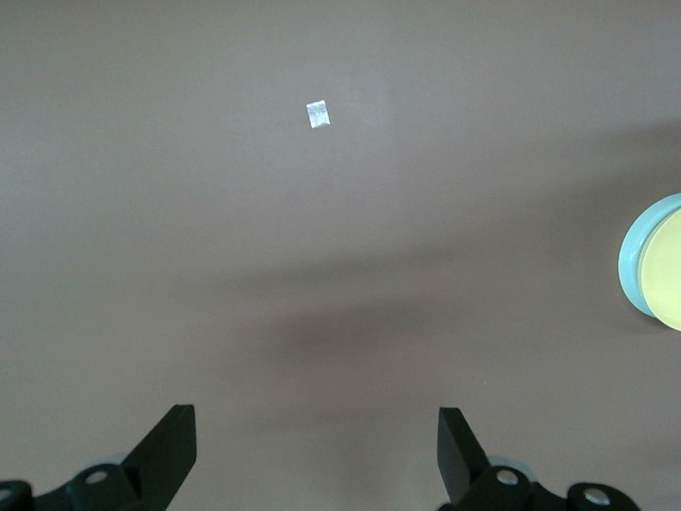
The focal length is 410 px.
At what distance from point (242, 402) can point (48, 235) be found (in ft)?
1.140

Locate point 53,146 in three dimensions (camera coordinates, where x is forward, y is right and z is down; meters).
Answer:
(0.522, -0.371, -0.145)

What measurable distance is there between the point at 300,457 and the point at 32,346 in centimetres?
41.4

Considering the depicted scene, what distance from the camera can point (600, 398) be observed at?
608 millimetres

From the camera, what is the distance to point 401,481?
62.9 cm

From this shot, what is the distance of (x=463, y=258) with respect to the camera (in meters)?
0.561

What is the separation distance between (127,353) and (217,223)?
23.2cm

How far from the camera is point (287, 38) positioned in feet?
1.646

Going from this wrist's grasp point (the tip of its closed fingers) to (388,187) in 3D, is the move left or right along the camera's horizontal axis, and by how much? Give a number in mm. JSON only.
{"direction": "right", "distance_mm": 69}

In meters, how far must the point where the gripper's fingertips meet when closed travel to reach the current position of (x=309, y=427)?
0.482

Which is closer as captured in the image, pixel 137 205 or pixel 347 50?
pixel 347 50

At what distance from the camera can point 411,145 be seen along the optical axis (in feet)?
1.738

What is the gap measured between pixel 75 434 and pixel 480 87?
0.746m

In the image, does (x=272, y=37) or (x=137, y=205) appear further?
(x=137, y=205)

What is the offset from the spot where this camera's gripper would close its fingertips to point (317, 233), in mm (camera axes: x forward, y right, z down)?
(385, -24, -97)

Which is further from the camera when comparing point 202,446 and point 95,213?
point 202,446

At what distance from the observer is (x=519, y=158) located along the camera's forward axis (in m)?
0.536

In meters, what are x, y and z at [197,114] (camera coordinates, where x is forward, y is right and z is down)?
(0.517, -0.184, -0.183)

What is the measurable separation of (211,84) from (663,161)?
59.5 centimetres

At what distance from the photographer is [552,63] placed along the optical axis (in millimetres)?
513

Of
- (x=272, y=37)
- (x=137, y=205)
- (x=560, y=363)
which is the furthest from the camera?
(x=560, y=363)

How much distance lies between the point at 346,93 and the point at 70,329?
19.47 inches

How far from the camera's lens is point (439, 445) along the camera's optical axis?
143 millimetres

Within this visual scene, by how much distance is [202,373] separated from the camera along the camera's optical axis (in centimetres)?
58.7

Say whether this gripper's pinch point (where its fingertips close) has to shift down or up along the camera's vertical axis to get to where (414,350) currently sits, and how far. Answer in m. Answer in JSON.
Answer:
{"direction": "down", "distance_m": 0.067}

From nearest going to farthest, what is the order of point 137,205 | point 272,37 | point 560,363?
point 272,37 → point 137,205 → point 560,363

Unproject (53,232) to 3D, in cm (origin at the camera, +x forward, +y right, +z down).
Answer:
(54.3, -38.6, -3.7)
